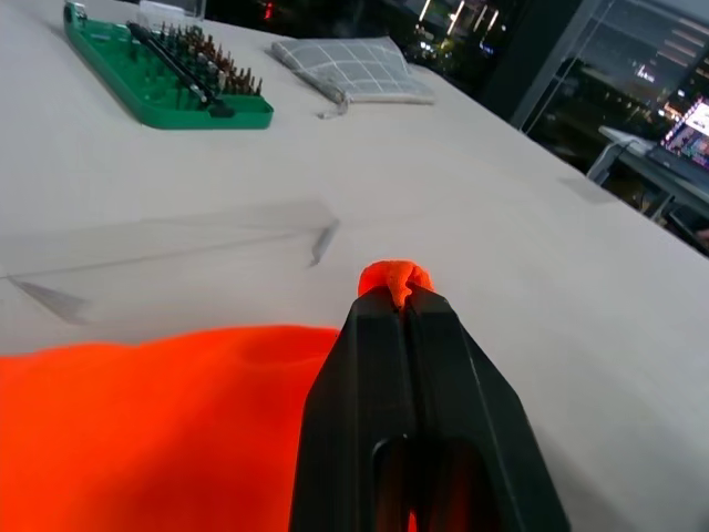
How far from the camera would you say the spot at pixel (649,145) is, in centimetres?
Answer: 130.5 cm or so.
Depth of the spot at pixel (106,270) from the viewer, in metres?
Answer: 0.181 m from the camera.
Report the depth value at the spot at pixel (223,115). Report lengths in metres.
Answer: Looks like 0.319 m.
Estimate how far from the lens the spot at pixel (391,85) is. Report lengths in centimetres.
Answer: 53.5 cm or so.
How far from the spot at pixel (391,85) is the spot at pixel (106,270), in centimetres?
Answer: 44.5 cm or so.
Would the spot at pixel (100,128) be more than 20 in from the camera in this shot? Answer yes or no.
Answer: no
